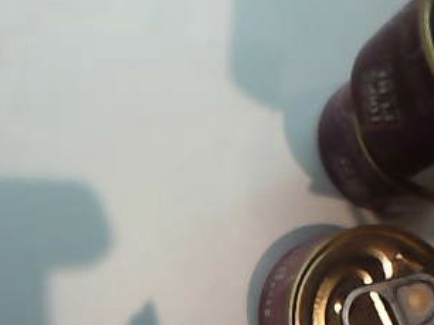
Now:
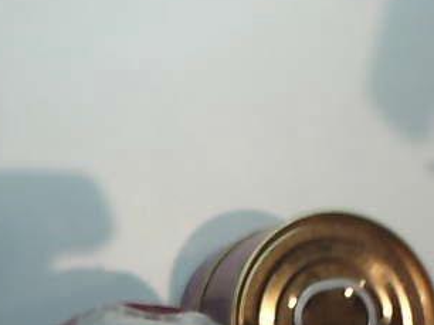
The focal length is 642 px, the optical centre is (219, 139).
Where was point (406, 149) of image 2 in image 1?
out of view
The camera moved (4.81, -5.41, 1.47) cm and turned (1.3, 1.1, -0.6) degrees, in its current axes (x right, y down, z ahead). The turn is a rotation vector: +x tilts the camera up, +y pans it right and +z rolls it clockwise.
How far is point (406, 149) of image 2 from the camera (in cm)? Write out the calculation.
Match in image 1: out of view, so can't triangulate
Depth ≈ 25.0 cm
